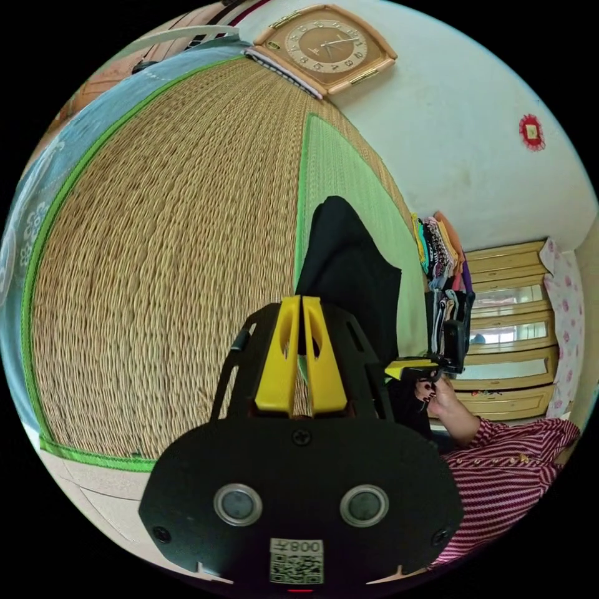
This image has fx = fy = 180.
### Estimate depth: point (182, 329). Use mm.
118

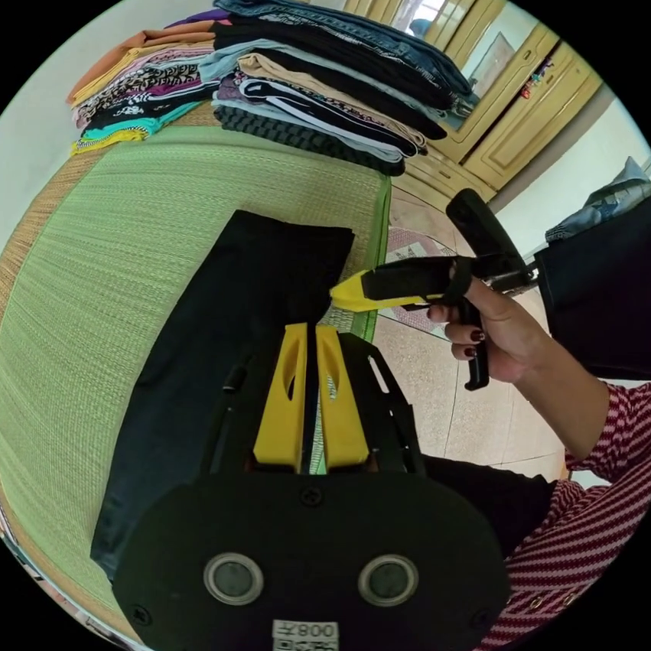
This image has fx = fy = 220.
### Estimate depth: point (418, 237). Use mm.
1054

